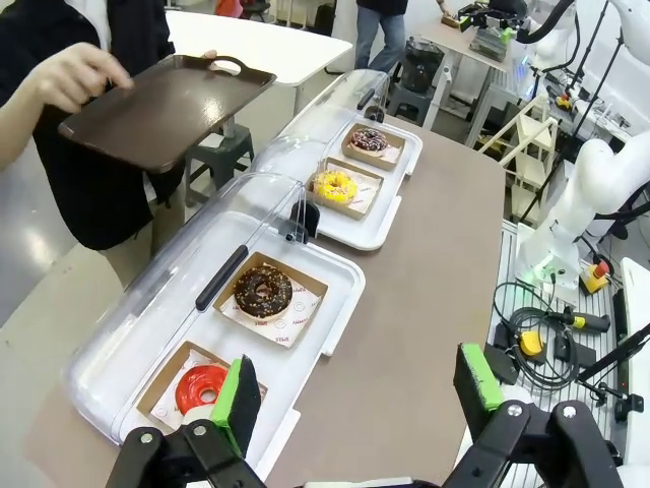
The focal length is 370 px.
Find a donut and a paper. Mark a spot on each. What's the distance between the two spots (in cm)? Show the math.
Donut: at (262, 290), depth ≈ 57.9 cm
Paper: at (282, 329), depth ≈ 56.9 cm
Difference across the image ≈ 7.0 cm
Depth difference = 57.9 - 56.9 = 1.0 cm
Distance = √(difference across the image² + depth difference²) = √(7.0² + 1.0²) = 7.1 cm
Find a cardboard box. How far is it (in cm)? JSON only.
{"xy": [389, 160], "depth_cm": 87.5}
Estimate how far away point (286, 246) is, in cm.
66.6
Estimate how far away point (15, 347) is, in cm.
120.8
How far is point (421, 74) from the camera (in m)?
2.168
